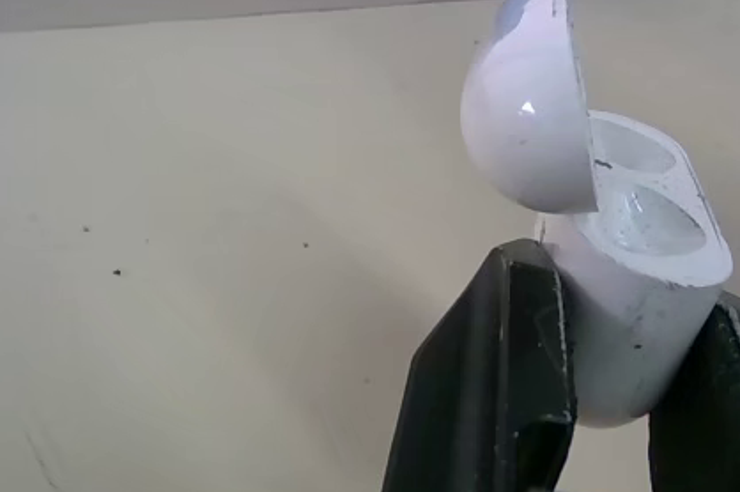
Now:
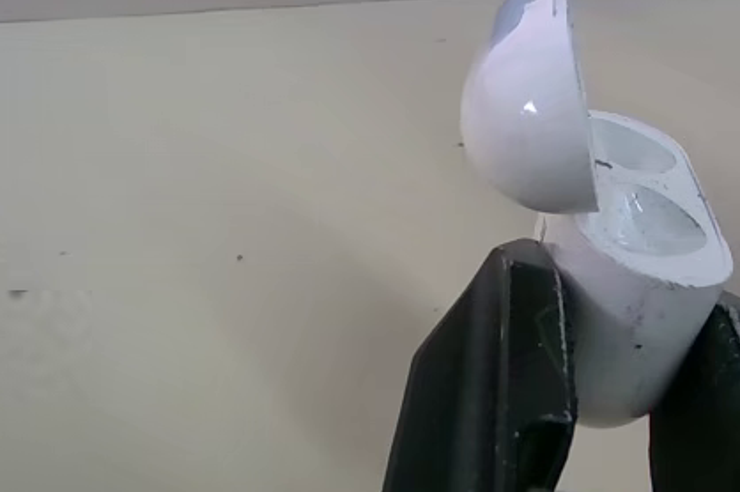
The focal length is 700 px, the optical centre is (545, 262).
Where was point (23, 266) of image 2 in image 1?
[118, 249]
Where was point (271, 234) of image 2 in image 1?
[334, 223]
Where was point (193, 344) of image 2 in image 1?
[272, 320]
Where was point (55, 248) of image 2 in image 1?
[144, 234]
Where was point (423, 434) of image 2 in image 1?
on the gripper
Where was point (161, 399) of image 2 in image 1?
[247, 368]
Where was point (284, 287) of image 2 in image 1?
[349, 271]
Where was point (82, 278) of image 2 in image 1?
[169, 261]
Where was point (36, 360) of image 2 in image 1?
[136, 332]
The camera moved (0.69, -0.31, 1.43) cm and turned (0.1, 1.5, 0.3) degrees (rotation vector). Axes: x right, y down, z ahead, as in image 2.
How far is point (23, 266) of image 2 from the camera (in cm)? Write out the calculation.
In image 1: (118, 249)
Lens distortion: too large to triangulate
Depth ≈ 16.0 cm
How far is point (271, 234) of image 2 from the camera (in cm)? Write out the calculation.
In image 1: (334, 223)
Lens distortion: small
Corrected for the turn = (334, 223) rotated by (-0.1, -1.5, -0.3) degrees = (314, 225)
Disparity in x = 314 − 271 = 43 px
Pixels from centre = 314 − 545 = -231 px
Depth = (focal length × move right − pixels from centre × move ahead) ÷ disparity = (700 × 0.69 − (-231) × 1.43) ÷ 43 = (483 − (-330.33)) ÷ 43 = 813.33 ÷ 43 = 18.9 cm
